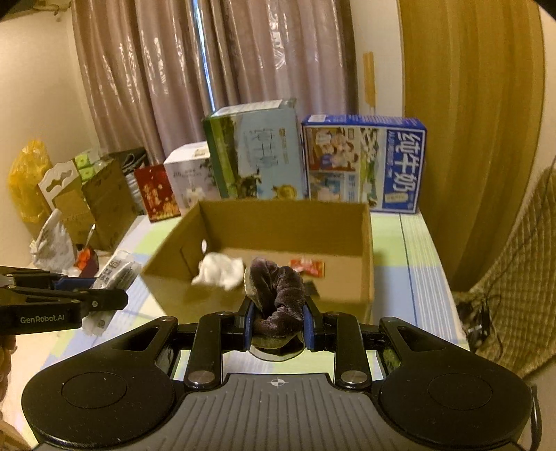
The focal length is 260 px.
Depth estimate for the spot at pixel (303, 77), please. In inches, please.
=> 47.9 inches
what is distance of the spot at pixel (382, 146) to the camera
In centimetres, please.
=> 51.7 centimetres
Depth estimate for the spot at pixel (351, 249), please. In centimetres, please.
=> 50.3 centimetres
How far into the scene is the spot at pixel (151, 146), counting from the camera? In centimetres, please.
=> 150.0 centimetres
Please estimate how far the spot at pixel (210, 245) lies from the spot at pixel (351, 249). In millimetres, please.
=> 306 millimetres
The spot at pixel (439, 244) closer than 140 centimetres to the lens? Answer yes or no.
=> yes
